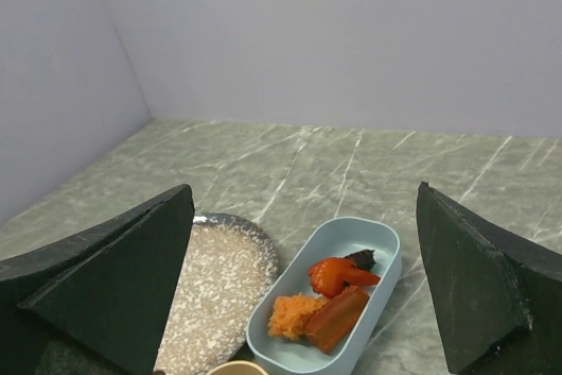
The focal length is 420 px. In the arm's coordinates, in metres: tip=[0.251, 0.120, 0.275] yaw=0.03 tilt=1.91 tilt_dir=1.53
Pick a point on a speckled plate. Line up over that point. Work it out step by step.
Speckled plate: at (229, 271)
Where the gripper would land: below the picture
Gap right in the picture: about -0.165 m
Gap up in the picture: about 0.234 m
Picture right, in the arm's axes = (cos(yaw), sin(yaw)) = (cos(0.03), sin(0.03)) = (1.000, 0.030)
Picture up, in the arm's axes = (-sin(yaw), cos(yaw)) = (-0.030, 1.000)
Move = gap right * picture right + gap up * picture up = -0.165 * (1.000, 0.030) + 0.234 * (-0.030, 1.000) = (-0.172, 0.229) m
Goal = tip + move = (0.251, 0.120) + (-0.172, 0.229) = (0.079, 0.349) m
Length of the move = sqrt((-0.172)^2 + 0.229^2) = 0.286 m
Lined up before moving (within 0.02 m)? 0.286 >= 0.02, so no
